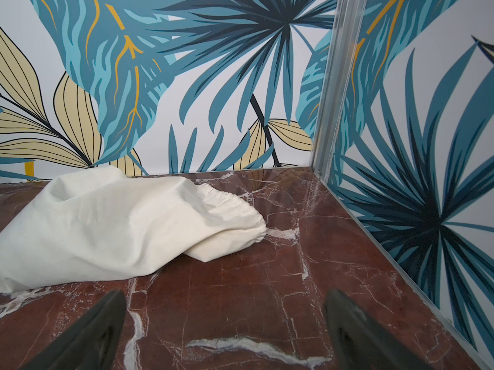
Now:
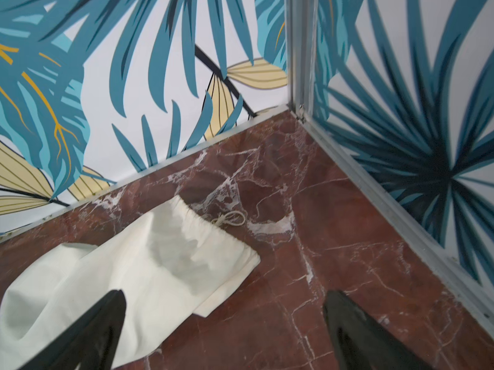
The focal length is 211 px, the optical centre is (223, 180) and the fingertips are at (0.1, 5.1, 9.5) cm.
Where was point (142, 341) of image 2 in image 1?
[142, 260]
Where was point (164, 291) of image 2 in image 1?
[180, 219]
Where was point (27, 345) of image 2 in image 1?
[59, 210]
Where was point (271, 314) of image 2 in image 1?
[262, 293]
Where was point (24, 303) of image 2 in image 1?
[65, 189]
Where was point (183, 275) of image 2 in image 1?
[201, 213]
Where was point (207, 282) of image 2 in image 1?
[220, 223]
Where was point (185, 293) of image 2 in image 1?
[199, 222]
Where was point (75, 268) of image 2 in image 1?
[117, 180]
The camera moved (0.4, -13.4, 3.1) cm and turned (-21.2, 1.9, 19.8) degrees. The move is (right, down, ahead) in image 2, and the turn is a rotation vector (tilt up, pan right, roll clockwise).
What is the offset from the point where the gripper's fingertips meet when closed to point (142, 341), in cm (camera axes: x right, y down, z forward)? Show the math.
Same point in image 1: (142, 260)
Lens distortion: small
With the camera's turn undone = (142, 260) rotated by (21.2, -1.9, -19.8) degrees = (158, 202)
Parallax in y = 202 − 341 = -139 px
Pixels from centre = 202 − 180 = 22 px
Depth = (focal length × move down − pixels from centre × move ahead) ÷ parallax = (211 × (-13.4) − 22 × 3.1) ÷ (-139) = (-2827.4 − 68.2) ÷ (-139) = -2895.6 ÷ (-139) = 20.8 cm
Right of the camera ≈ -8.0 cm
Down from the camera ≈ 14.9 cm
From the fingertips = (right, down, depth) − fingertips = (-8.0, 14.9, 20.8) − (0.1, 5.1, 9.5) = (-8.1, 9.8, 11.3) cm
Between the fingers? no
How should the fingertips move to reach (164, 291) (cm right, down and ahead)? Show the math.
Same point in image 1: (180, 219)
Lens distortion: small
With the camera's turn undone = (180, 219) rotated by (21.2, -1.9, -19.8) degrees = (176, 155)
Parallax in y = 155 − 291 = -136 px
Pixels from centre = 155 − 180 = -25 px
Depth = (focal length × move down − pixels from centre × move ahead) ÷ parallax = (211 × (-13.4) − (-25) × 3.1) ÷ (-136) = (-2827.4 − (-77.5)) ÷ (-136) = -2749.9 ÷ (-136) = 20.2 cm
Right of the camera ≈ -5.7 cm
Down from the camera ≈ 9.9 cm
From the fingertips = (right, down, depth) − fingertips = (-5.7, 9.9, 20.2) − (0.1, 5.1, 9.5) = (-5.8, 4.8, 10.7) cm
Between the fingers? no
